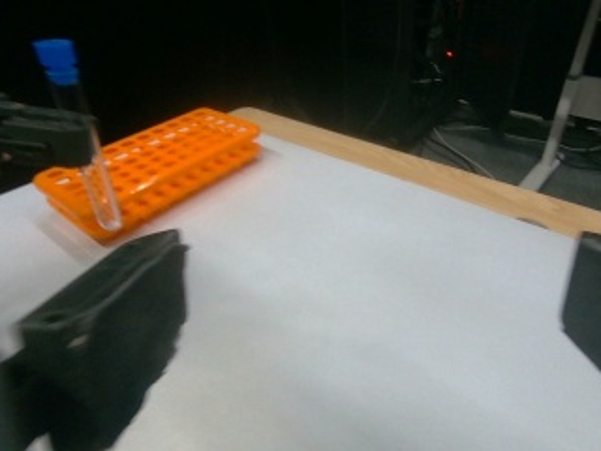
The orange rack at (x=154, y=156) is how far from the camera?
(A) 0.99 m (B) 4.03 m (C) 2.00 m (D) 0.49 m
D
Tell me the distance between the white counter at (x=357, y=282) and the point at (x=124, y=158).
(A) 0.32 m (B) 0.58 m
A
Is the point at (x=346, y=164) further back in the scene than the white counter at (x=357, y=282)?
(A) Yes (B) No
A
What is the distance between the camera and the point at (x=124, y=158)?
(A) 1.47 m (B) 0.50 m (C) 2.53 m (D) 0.85 m
B
So how far away from us is the point at (x=449, y=51) in this picture?
(A) 0.47 m (B) 1.94 m (C) 0.95 m (D) 3.95 m
B
In this picture, how far from the camera is the point at (x=194, y=217)?
(A) 0.47 m (B) 0.11 m (C) 0.23 m (D) 0.06 m
A
the point at (x=590, y=297) or the point at (x=237, y=27) nearer to camera
(A) the point at (x=590, y=297) (B) the point at (x=237, y=27)
A
